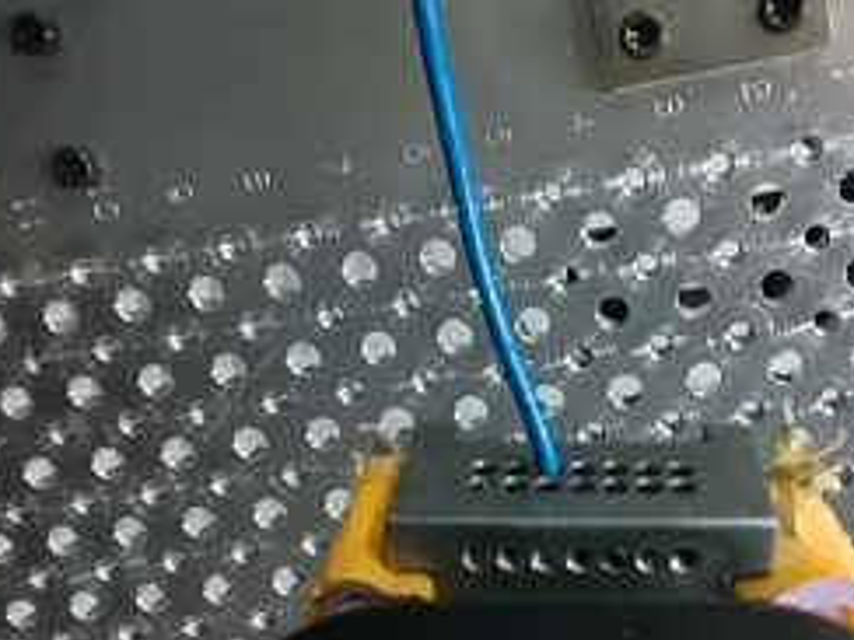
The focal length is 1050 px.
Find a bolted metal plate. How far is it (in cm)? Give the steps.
Position in the image: (712, 36)
Endpoints: (593, 45), (824, 45)
Span in the image = 824 - 593 = 231 px
Actual span ~ 5.6 cm
Depth = focal length * actual span / span in the image = 1050 * 5.6 / 231 = 25.5 cm
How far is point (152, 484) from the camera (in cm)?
29.0
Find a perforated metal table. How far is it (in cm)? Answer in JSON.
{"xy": [103, 435], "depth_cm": 28.6}
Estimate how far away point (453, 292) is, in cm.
26.9
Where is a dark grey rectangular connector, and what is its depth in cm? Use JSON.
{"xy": [575, 501], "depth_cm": 11.8}
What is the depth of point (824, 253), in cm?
27.0
